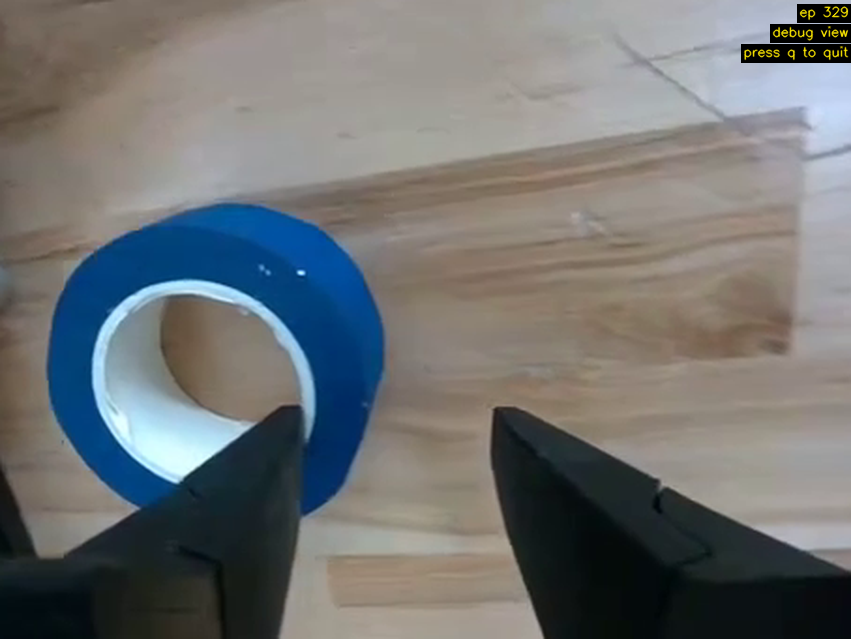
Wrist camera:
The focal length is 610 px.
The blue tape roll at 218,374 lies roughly 0.049 meters from the fingertips.
